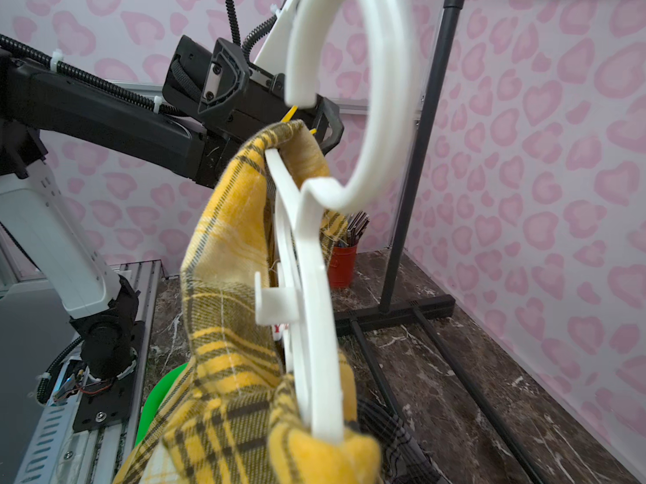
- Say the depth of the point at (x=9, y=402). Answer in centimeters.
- 45.4 cm
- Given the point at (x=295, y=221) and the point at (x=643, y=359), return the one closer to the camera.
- the point at (x=295, y=221)
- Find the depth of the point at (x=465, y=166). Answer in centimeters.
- 74.2 cm
